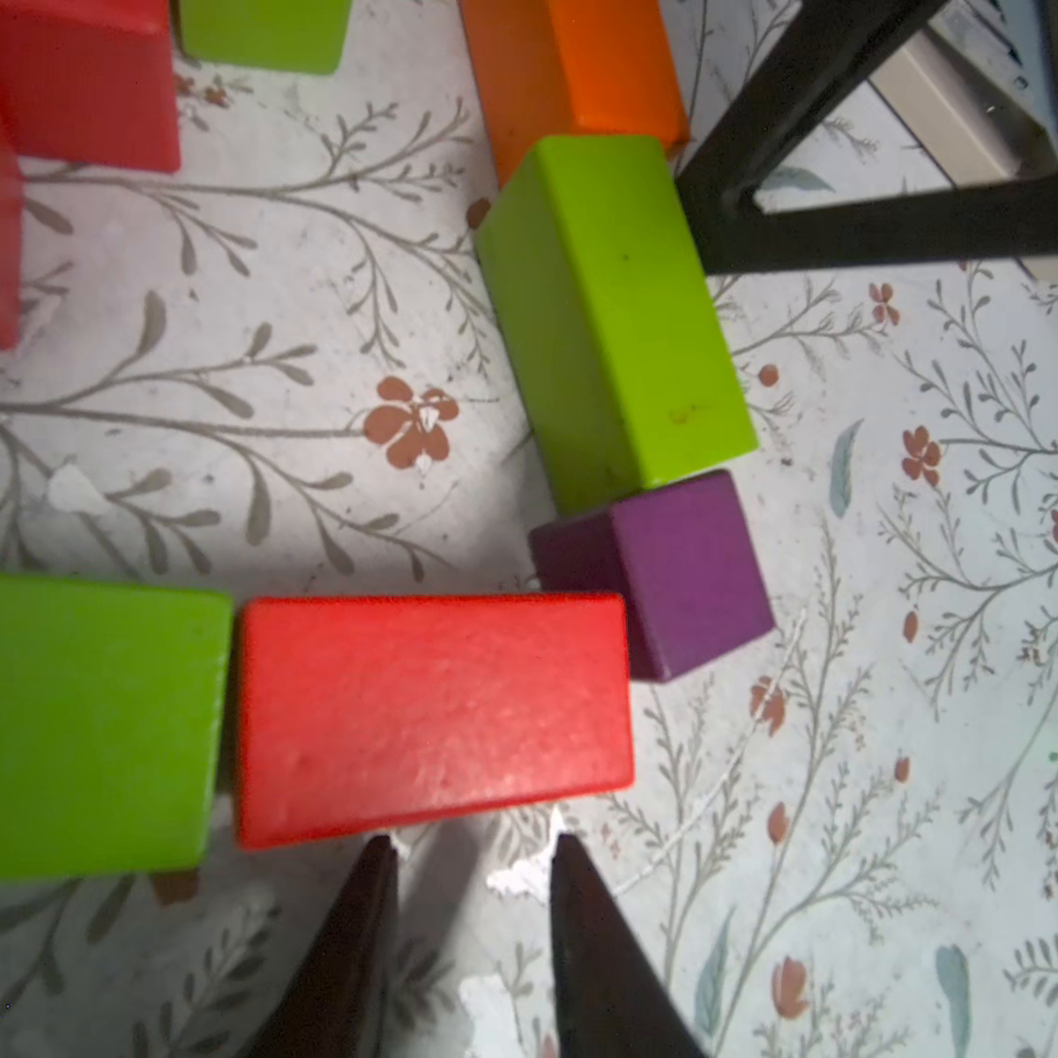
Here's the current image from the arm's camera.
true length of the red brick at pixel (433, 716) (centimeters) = 5.7
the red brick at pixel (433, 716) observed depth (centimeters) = 8.0
